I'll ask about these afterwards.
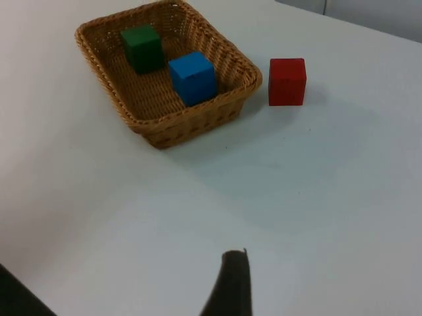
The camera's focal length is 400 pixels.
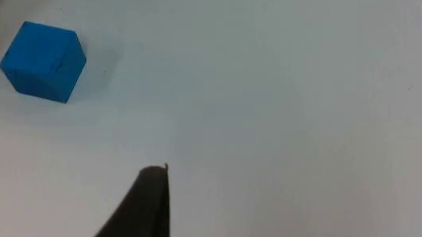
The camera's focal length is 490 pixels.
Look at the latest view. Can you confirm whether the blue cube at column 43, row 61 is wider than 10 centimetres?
No.
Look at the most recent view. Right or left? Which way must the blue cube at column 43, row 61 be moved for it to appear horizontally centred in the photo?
Right.
